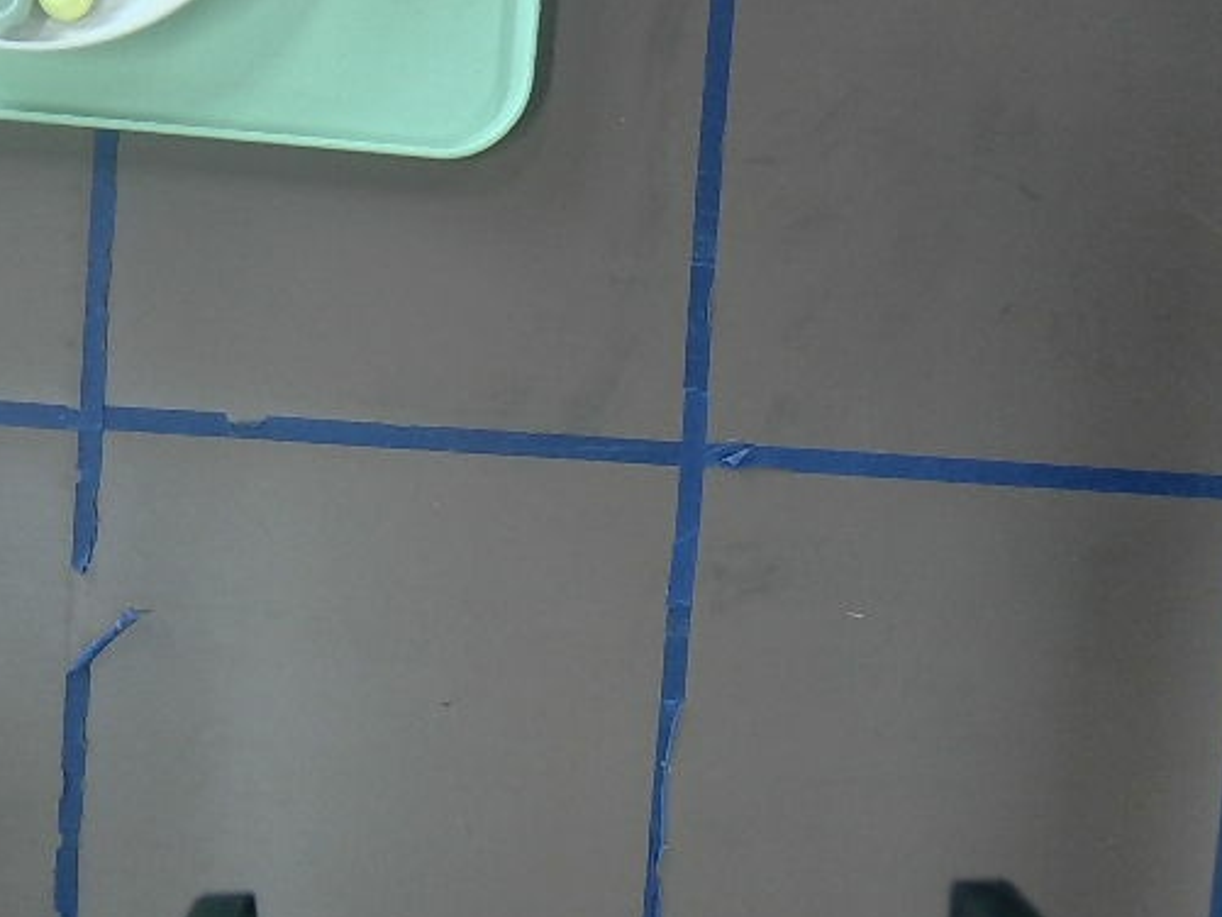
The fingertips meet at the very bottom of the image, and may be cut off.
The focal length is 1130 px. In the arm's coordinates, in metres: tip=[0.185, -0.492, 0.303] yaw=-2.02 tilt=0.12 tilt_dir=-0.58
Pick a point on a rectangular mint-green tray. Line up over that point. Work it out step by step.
Rectangular mint-green tray: pixel (352, 32)
Going straight down, the gripper lands at: (538, 660)
Offset right in the picture ≈ -0.069 m
Offset up in the picture ≈ 0.252 m
Picture right, in the arm's axes = (cos(yaw), sin(yaw)) = (cos(-2.02), sin(-2.02)) = (-0.434, -0.901)
Picture up, in the arm's axes = (-sin(yaw), cos(yaw)) = (0.901, -0.434)
Move = offset right × picture right + offset up × picture up = -0.069 × (-0.434, -0.901) + 0.252 × (0.901, -0.434) = (0.257, -0.047) m
Goal = tip + move = (0.185, -0.492) + (0.257, -0.047) = (0.442, -0.539) m
Distance to move = √(0.257² + (-0.047)²) = 0.261 m
Lined up to begin with (within 0.02 m)? 0.261 ≥ 0.02, so no
